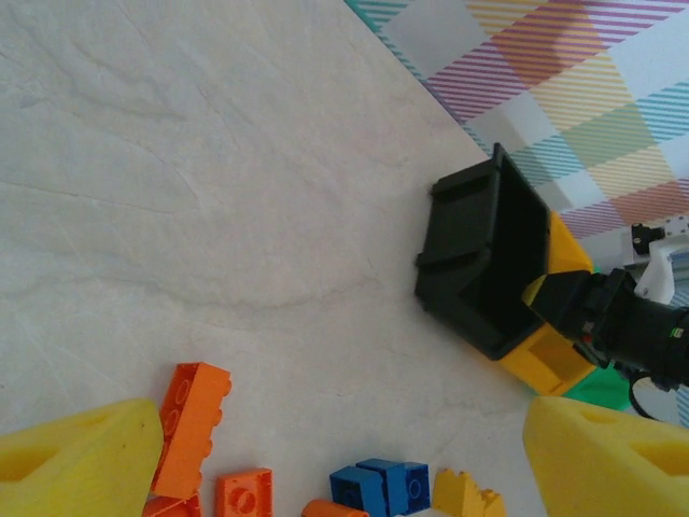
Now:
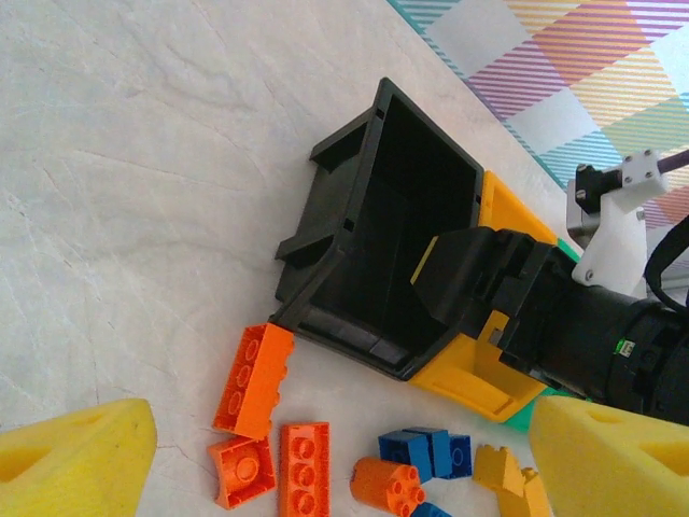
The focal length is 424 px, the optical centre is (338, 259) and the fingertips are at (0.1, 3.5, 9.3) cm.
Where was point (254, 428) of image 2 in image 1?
[180, 485]
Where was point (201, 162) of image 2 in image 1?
[119, 181]
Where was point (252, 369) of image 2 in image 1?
[180, 414]
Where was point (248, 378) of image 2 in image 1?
[175, 425]
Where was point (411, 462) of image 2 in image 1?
[364, 505]
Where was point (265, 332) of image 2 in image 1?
[197, 371]
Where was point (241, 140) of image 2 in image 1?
[169, 154]
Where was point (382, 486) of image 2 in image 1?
out of view
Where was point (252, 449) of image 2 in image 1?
[181, 512]
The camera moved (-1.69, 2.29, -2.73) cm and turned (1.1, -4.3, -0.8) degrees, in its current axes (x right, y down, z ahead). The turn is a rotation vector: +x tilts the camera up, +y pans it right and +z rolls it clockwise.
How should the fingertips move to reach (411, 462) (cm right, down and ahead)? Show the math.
In image 1: (364, 505)
Lens distortion: small
Corrected for the turn = (364, 505) rotated by (-1.1, 4.3, 0.8) degrees = (393, 518)
Parallax in y = 518 - 462 = 56 px
Pixels from centre = 518 - 259 = 259 px
Depth = (focal length * move down - pixels from centre * move ahead) / parallax = (424 * 2.29 - 259 * (-2.73)) / 56 = (970.96 - (-707.07)) / 56 = 1678.03 / 56 = 30.0 cm
Right of the camera = (x - centre x) * depth / focal length = (411 - 338) * 30.0 / 424 = 5.2 cm
Down from the camera = (y - centre y) * depth / focal length = (462 - 259) * 30.0 / 424 = 14.4 cm
From the fingertips = (right, down, depth) - fingertips = (5.2, 14.4, 30.0) - (0.1, 3.5, 9.3) = (5.1, 10.9, 20.7) cm
Would closing now pinch that exact spot? no
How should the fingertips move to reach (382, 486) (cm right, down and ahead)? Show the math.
In image 1: out of view, so can't triangulate
Estimated depth ≈ 27.4 cm
Right of the camera = (x - centre x) * depth / focal length = (382 - 338) * 27.4 / 424 = 2.8 cm
Down from the camera = (y - centre y) * depth / focal length = (486 - 259) * 27.4 / 424 = 14.7 cm
From the fingertips = (right, down, depth) - fingertips = (2.8, 14.7, 27.4) - (0.1, 3.5, 9.3) = (2.7, 11.2, 18.1) cm
Would closing now pinch that exact spot? no
